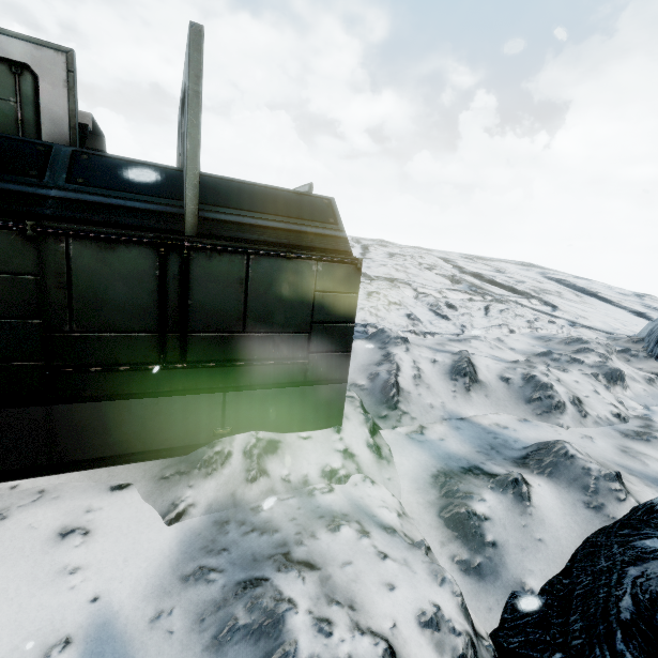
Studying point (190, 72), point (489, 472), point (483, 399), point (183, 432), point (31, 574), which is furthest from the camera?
point (483, 399)

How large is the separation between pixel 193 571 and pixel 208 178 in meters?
4.60

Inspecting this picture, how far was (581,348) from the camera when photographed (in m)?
11.3

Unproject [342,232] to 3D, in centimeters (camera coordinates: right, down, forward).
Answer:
(21, -148, 523)

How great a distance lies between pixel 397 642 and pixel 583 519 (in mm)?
3131

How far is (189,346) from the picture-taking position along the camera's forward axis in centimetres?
411

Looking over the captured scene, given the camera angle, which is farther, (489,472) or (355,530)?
(489,472)

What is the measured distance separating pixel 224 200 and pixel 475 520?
5.19 m

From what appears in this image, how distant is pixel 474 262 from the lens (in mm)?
34458

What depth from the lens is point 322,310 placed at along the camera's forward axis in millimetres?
4736

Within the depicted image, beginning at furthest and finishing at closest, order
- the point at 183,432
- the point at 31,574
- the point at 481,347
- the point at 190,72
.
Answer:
1. the point at 481,347
2. the point at 183,432
3. the point at 190,72
4. the point at 31,574

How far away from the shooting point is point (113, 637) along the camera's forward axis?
272 cm

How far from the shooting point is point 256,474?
4.30 m

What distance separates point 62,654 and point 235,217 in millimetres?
4388

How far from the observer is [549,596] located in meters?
3.47

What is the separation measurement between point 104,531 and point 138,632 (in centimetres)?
117

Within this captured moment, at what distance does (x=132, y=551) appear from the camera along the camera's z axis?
3407mm

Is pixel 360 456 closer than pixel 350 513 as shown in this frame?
No

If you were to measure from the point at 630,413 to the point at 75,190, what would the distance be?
1145 centimetres

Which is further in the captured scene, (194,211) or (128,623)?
(194,211)

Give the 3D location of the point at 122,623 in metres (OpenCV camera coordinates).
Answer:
(-1.67, 2.37, 2.82)

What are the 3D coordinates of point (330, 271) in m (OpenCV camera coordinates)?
(0.02, -0.79, 4.64)

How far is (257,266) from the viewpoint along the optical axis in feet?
13.8
